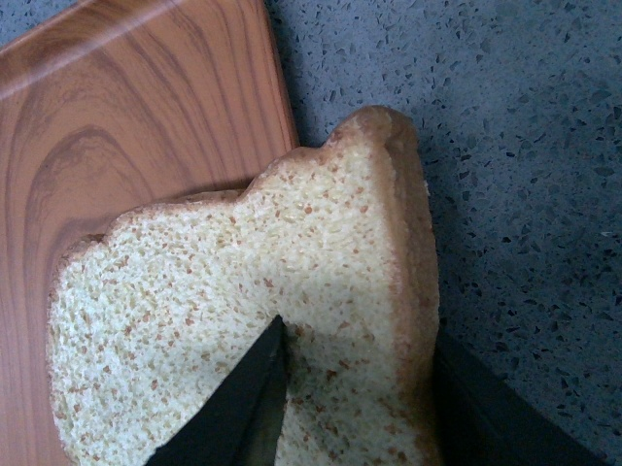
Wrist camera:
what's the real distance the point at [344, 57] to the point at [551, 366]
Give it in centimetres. 10.8 centimetres
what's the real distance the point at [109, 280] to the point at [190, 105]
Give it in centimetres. 6.4 centimetres
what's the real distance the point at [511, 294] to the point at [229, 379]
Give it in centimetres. 7.8 centimetres
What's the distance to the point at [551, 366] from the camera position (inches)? 4.1 inches
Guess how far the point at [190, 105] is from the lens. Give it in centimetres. 13.3 centimetres
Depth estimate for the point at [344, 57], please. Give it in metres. 0.121 metres
